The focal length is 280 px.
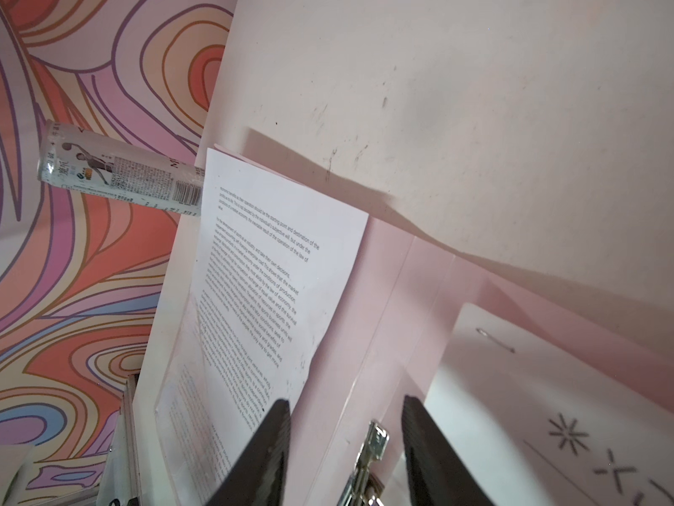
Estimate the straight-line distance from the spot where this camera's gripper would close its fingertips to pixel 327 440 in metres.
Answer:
0.08

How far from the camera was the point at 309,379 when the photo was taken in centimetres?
17.2

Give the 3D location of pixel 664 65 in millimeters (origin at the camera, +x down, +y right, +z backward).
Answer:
(-52, 97, -82)

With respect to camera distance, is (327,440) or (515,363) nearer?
(515,363)

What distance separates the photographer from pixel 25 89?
345mm

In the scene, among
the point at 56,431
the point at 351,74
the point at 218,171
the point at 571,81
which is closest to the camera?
the point at 571,81

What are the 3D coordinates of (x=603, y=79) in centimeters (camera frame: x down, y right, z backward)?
(-5.3, 8.8, -9.2)

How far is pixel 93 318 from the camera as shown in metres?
0.49

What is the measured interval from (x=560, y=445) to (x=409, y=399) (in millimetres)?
51

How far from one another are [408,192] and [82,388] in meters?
0.68

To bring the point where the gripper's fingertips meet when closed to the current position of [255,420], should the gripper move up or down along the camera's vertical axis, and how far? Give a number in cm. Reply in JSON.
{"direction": "down", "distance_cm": 6.2}

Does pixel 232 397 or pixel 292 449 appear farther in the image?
pixel 232 397

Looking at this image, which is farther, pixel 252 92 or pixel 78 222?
pixel 78 222

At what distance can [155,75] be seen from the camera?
40.6cm

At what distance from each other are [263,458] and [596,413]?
97mm

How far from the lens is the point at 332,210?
0.578ft

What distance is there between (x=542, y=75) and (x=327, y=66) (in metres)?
0.15

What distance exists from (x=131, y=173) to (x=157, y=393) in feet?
0.97

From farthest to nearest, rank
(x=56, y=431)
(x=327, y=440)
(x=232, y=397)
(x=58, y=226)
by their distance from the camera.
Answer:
(x=56, y=431), (x=58, y=226), (x=232, y=397), (x=327, y=440)

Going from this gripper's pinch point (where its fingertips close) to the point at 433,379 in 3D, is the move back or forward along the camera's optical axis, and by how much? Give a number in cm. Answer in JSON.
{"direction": "forward", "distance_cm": 2.7}

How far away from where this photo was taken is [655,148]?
8.1 centimetres

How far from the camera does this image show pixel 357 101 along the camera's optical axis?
0.583ft

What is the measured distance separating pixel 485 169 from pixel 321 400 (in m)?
0.14

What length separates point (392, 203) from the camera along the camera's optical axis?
14.8 centimetres

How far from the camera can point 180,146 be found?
458 millimetres

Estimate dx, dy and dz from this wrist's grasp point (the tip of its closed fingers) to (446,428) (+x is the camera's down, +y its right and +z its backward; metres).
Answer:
(0.017, 0.044, -0.021)

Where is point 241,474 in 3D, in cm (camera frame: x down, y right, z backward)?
(4.7, -2.2, -6.5)
